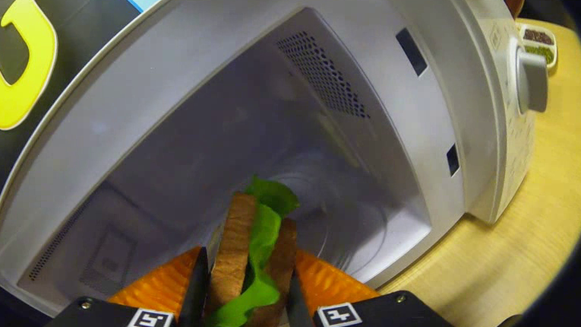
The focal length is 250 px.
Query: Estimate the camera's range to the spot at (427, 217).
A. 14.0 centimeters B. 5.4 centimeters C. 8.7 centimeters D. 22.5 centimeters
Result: A
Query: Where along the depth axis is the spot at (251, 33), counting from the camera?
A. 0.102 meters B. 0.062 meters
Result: B
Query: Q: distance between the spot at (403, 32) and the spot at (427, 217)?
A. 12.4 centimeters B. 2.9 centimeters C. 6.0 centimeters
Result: A
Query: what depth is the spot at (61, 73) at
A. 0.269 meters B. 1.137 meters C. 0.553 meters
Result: A
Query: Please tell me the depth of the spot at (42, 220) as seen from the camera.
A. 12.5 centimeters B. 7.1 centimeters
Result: B
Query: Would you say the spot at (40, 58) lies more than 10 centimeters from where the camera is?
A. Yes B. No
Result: A
